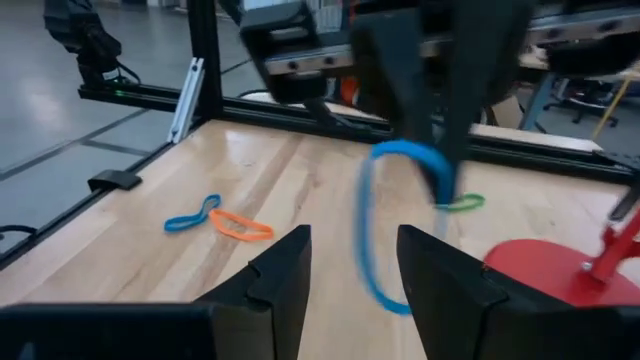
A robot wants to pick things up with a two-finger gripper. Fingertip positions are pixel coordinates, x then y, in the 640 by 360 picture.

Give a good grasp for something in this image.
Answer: [[348, 239], [375, 240]]

